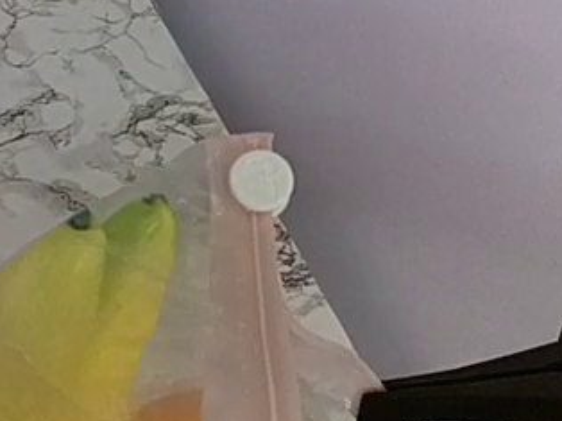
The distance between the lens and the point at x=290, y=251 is 23.6in.
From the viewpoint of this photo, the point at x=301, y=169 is 24.6in away.
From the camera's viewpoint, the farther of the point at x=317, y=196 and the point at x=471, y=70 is the point at x=317, y=196.
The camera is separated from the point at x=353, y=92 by 22.5in.
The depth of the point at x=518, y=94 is 18.9in.
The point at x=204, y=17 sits 25.7in from the camera.
